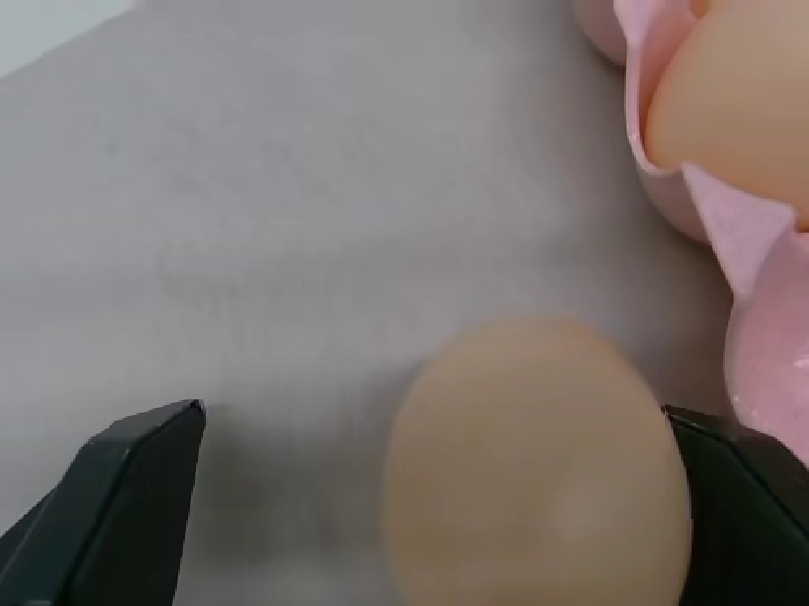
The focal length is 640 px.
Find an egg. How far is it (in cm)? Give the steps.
Location: (539, 522)
Opposite edges: (383, 509), (688, 509)
Apparent size = 688 − 383 = 305 px
True size ≈ 3.8 cm
Depth = focal length × true size ÷ apparent size = 640 × 3.8 ÷ 305 = 8.0 cm
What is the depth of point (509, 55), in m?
0.13
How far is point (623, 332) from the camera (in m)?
0.11
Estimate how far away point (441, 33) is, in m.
0.13
